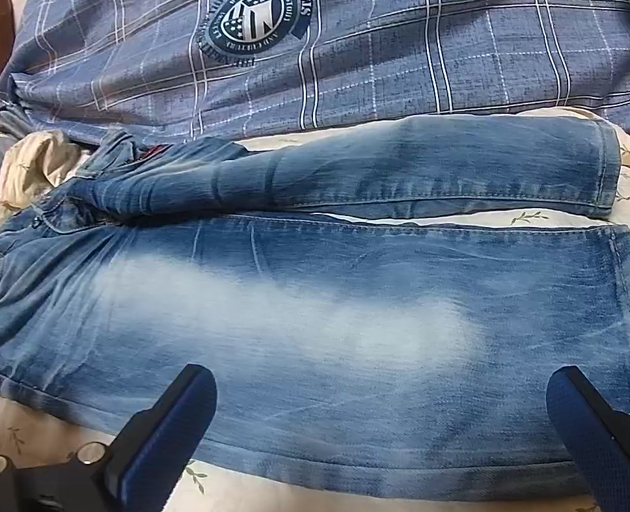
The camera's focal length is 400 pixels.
<question>Compute the depth of the spot at (51, 296) in camera coordinates.</question>
<answer>roughly 0.276 meters</answer>
<question>hey which is further back, the spot at (79, 257) or the spot at (191, 155)</question>
<answer>the spot at (191, 155)</answer>
<question>Determine whether the spot at (365, 449) or the spot at (114, 367) is closer to the camera.</question>
<answer>the spot at (365, 449)</answer>
<question>Estimate depth: the spot at (222, 189).</question>
<answer>roughly 0.293 meters</answer>
<question>What distance is the spot at (152, 365) from the camera at?</question>
<answer>roughly 0.215 meters</answer>
